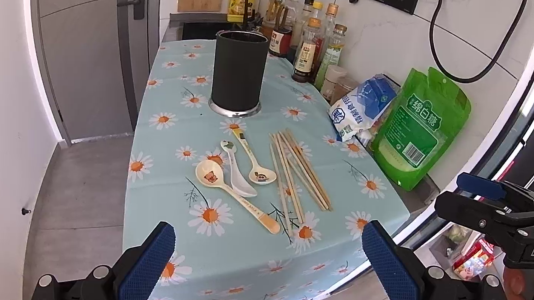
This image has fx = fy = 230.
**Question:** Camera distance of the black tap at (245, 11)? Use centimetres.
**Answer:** Roughly 108.7 centimetres.

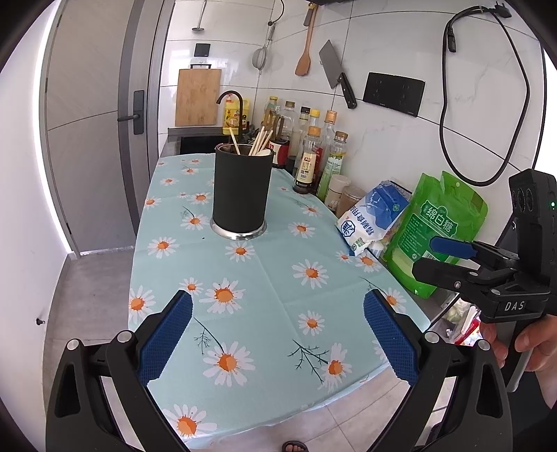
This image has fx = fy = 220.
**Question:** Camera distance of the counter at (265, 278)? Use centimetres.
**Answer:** Roughly 34.2 centimetres.

